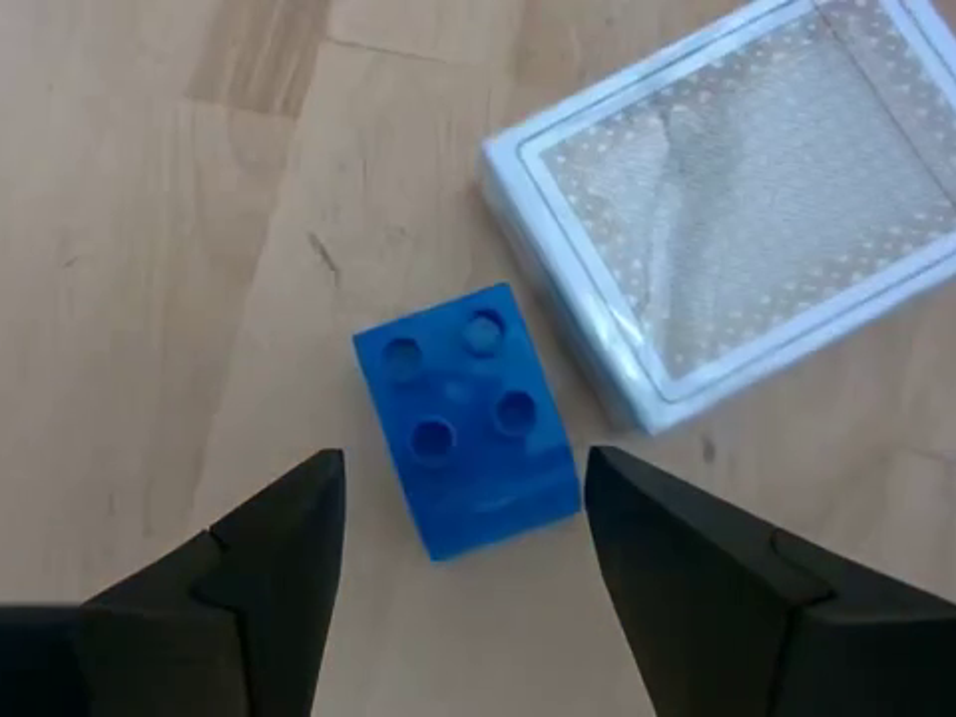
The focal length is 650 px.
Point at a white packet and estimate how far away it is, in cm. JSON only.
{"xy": [757, 200], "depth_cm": 12.3}
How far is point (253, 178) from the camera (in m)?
0.149
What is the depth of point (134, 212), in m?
0.149
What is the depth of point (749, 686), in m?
0.063
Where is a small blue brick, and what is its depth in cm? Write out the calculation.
Location: (471, 417)
Endpoints: (429, 309), (510, 536)
Span in pixels = √((510 - 429)² + (536 - 309)²) = 241 px
Physical span ≈ 4.5 cm
Depth = focal length · physical span / span in pixels = 650 · 4.5 / 241 = 12.1 cm
